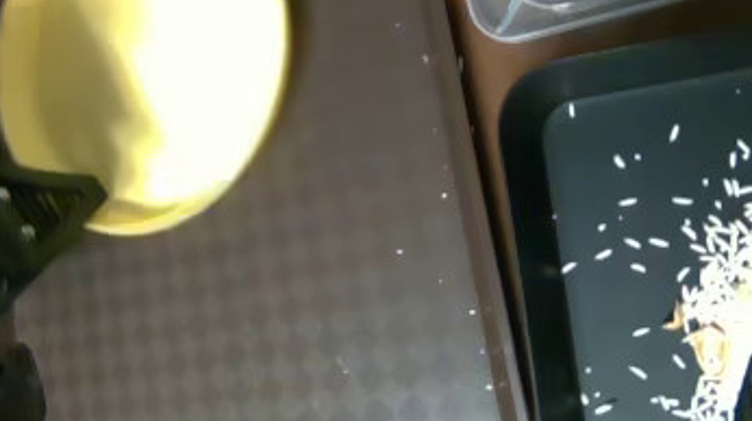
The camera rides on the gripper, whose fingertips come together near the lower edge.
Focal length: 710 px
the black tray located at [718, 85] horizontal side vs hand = Right
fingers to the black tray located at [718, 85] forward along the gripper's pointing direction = 0.184 m
